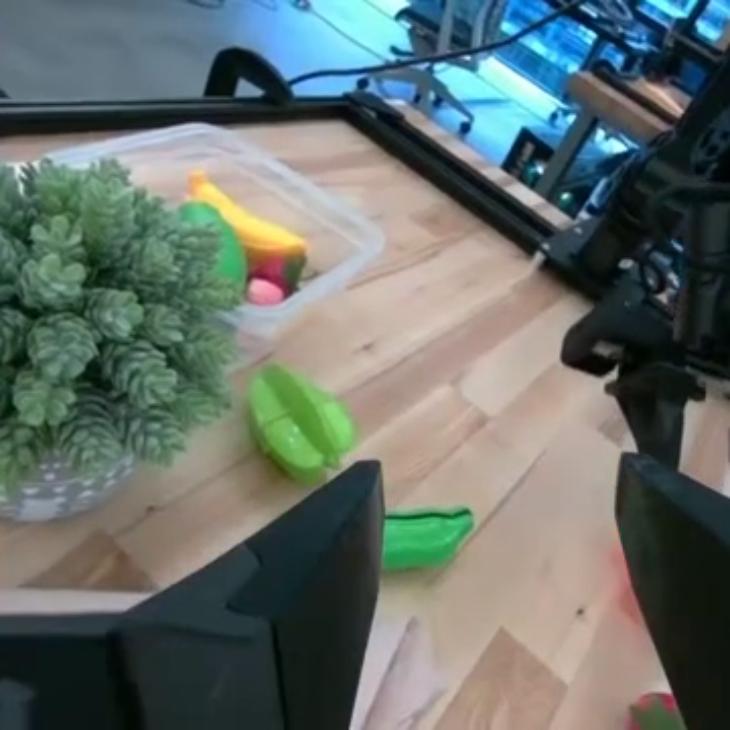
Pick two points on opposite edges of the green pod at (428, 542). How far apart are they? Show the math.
Real size ≈ 2.9 cm
Edge pixels: (427, 509), (430, 566)
Apparent size = √((430 - 427)² + (566 - 509)²) = 57 px
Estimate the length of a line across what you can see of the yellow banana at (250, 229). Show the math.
Real size ≈ 8.6 cm
Edge pixels: (190, 189), (289, 255)
Apparent size = √((289 - 190)² + (255 - 189)²) = 119 px
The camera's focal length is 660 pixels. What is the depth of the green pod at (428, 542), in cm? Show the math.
Depth = focal length × real size / apparent size = 660 × 2.9 / 57 = 33.6 cm
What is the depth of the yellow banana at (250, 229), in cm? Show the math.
Depth = focal length × real size / apparent size = 660 × 8.6 / 119 = 47.7 cm
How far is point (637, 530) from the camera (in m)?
0.10
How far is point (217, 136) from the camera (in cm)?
48.1
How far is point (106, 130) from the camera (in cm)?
55.1
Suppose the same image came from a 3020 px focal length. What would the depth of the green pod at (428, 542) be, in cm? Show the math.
Depth = focal length × real size / apparent size = 3020 × 2.9 / 57 = 153.6 cm
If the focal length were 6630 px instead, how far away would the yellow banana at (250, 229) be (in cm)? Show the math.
Depth = focal length × real size / apparent size = 6630 × 8.6 / 119 = 479.1 cm
